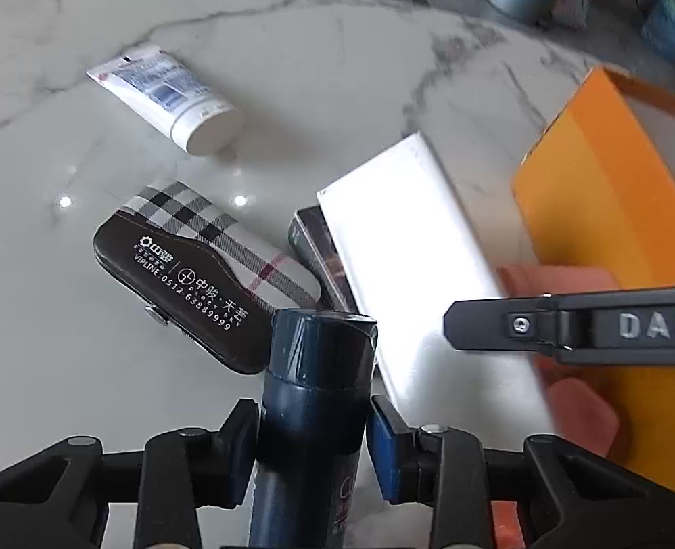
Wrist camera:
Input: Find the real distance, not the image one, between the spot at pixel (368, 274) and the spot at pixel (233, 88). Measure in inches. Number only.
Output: 7.4
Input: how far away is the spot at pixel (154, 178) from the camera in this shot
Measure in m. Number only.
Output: 0.268
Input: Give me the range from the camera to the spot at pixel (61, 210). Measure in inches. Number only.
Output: 9.5
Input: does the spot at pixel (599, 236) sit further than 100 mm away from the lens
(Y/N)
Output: Y
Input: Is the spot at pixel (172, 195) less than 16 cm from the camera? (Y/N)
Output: N
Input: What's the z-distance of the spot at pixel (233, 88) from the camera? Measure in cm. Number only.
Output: 32.4
